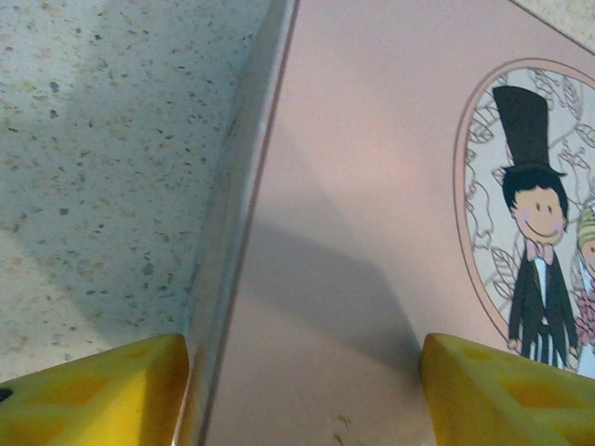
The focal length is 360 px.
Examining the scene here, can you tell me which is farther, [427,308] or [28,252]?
[28,252]

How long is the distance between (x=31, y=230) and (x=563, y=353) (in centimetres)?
19.1

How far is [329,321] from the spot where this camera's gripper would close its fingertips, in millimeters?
13

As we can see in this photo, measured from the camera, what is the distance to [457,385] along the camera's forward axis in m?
0.073

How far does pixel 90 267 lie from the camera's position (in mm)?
141

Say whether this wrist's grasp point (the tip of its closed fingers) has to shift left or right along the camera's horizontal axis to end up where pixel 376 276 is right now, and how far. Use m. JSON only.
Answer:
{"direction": "right", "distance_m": 0.020}

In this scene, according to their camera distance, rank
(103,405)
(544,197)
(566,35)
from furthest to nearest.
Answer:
1. (566,35)
2. (544,197)
3. (103,405)

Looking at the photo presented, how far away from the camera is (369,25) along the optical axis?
0.353 feet

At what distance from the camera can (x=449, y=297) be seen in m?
0.102

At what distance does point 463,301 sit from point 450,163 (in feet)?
0.137

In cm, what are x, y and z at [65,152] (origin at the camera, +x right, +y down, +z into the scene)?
(-9.3, -2.8, 14.4)

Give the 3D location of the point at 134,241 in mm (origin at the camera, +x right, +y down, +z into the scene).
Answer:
(-67, 8, 148)

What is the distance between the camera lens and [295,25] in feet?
0.319

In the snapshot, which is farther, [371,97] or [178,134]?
[178,134]

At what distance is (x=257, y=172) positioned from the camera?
0.284 ft

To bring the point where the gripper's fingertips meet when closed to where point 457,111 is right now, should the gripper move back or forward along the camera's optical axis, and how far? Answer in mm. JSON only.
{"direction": "forward", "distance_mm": 23}

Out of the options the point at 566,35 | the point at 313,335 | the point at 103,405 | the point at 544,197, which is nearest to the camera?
the point at 103,405

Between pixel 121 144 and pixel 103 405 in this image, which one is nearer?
pixel 103 405

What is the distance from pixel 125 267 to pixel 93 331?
0.027 meters

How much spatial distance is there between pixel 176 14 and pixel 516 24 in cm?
14.7

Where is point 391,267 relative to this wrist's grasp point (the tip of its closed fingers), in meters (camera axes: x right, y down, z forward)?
(0.024, -0.022, 0.004)

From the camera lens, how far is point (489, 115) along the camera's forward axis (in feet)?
0.397

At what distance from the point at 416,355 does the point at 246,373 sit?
4.6cm

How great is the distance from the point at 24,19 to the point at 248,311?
0.157m

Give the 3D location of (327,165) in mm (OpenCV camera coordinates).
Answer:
(8, -15, 94)

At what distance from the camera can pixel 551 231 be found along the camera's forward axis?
12.3 centimetres

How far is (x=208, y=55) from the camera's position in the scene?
6.87 inches
